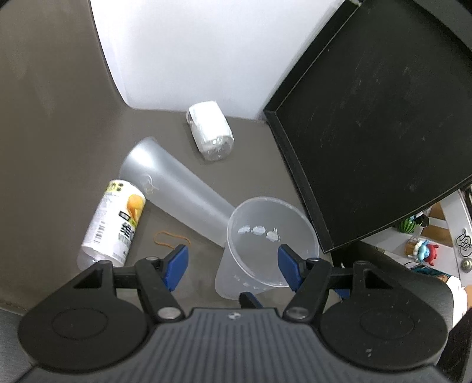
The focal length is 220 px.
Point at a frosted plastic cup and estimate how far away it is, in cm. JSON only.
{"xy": [164, 181], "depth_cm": 28.5}
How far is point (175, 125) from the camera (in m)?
0.410
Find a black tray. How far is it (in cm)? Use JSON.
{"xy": [369, 118], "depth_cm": 30.2}
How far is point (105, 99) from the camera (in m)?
0.307
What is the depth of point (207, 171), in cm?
38.7
